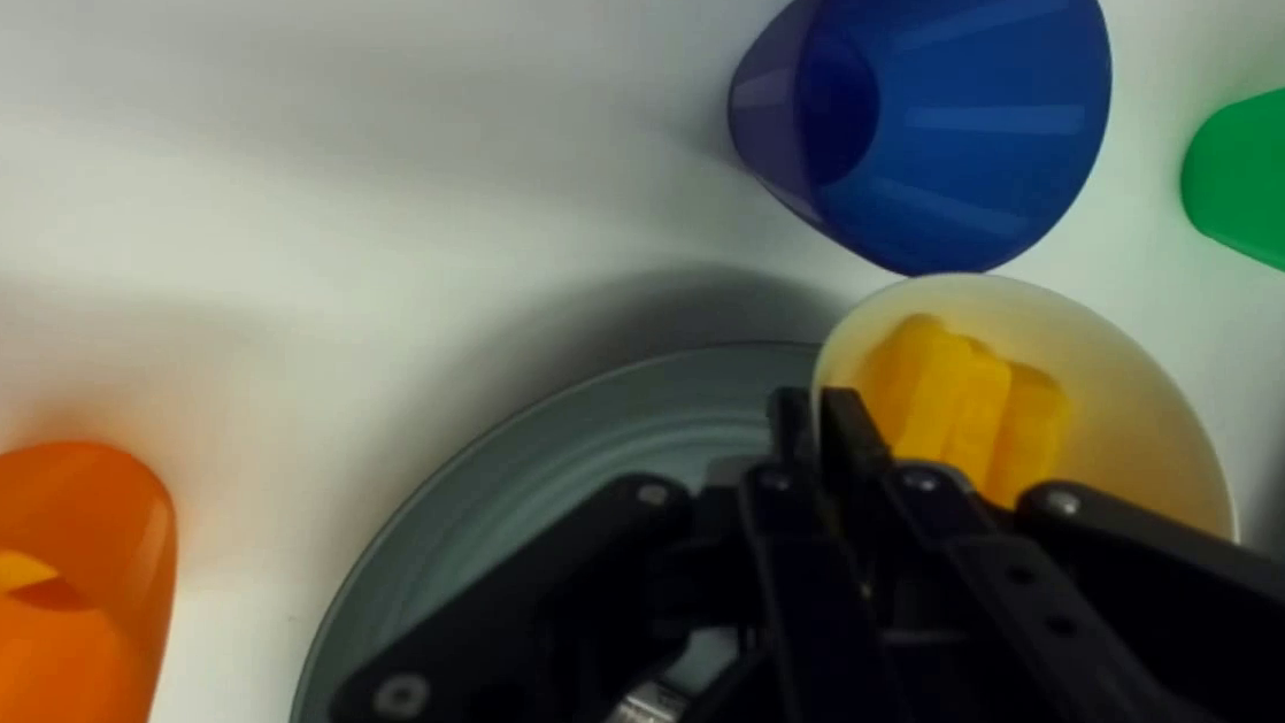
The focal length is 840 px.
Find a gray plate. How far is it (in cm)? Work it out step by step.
Location: (415, 576)
Edges: (307, 659), (768, 345)
Span in pixels = sqrt((768 - 307)^2 + (659 - 345)^2) = 558 px
Actual span: about 14.9 cm
Distance from the camera = focal length * actual span / span in pixels = 840 * 14.9 / 558 = 22.4 cm
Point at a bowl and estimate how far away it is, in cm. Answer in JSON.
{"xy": [1152, 416], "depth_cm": 17.8}
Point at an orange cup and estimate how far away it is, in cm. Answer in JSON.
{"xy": [82, 638], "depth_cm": 21.9}
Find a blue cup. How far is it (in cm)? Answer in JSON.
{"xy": [946, 110], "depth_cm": 22.0}
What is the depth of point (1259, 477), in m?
0.345
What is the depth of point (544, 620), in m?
0.096
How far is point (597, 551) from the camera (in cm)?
10.9
